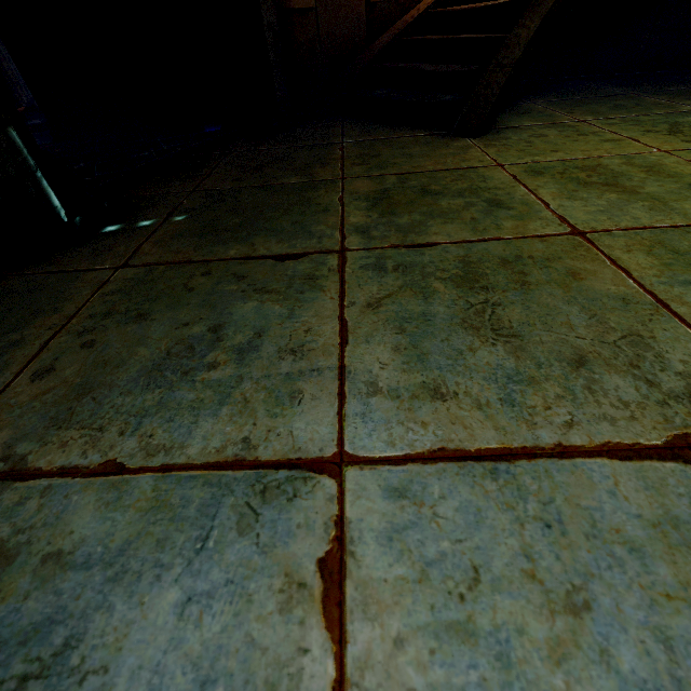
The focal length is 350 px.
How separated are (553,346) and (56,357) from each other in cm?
171

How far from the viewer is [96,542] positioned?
0.76 metres

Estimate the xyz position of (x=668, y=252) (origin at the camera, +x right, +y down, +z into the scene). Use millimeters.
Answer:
(1355, -391, 1448)

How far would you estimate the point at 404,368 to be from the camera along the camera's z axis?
1.07 m

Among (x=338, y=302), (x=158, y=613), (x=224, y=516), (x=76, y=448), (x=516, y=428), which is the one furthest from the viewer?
(x=338, y=302)

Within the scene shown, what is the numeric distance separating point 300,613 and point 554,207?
6.95 ft

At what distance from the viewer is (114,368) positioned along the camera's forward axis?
1.18 meters

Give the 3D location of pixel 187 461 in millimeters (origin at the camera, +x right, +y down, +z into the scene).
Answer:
(-408, 300, 892)

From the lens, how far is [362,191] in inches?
89.8

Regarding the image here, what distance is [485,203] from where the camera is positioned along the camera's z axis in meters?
1.98

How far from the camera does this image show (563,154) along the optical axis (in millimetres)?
2523

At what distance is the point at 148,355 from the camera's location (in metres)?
1.22

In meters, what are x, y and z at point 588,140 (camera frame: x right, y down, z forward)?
(1.93, -1.62, 2.73)

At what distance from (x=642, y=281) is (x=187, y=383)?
1.69 meters

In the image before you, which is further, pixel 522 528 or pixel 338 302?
pixel 338 302

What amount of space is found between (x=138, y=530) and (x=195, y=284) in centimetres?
106

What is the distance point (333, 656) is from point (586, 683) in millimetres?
404

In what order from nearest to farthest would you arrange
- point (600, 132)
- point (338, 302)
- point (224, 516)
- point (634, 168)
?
1. point (224, 516)
2. point (338, 302)
3. point (634, 168)
4. point (600, 132)

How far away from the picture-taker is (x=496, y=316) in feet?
4.02

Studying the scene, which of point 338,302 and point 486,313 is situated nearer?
point 486,313

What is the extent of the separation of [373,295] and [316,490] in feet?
2.66

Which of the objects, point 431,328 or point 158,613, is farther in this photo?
point 431,328

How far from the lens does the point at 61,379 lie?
116 centimetres
